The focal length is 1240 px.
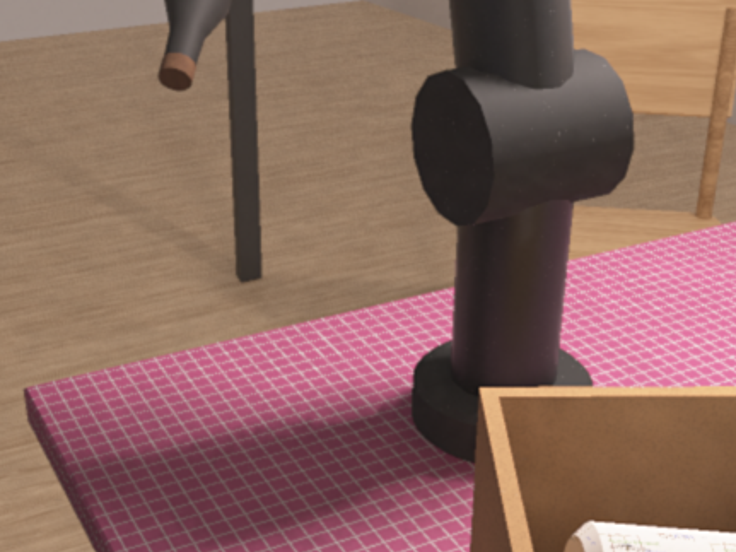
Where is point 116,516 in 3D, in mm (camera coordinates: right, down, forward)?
(-147, 141, 727)

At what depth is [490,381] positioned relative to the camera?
77.4 cm

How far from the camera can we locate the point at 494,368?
2.524ft

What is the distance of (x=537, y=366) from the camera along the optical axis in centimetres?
77.2

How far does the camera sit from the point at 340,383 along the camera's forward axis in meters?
0.86

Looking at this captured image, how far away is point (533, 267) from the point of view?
0.74 m

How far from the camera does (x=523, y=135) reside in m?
0.68

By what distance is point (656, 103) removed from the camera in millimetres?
2057

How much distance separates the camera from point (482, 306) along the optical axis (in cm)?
75.6

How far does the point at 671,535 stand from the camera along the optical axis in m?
0.54
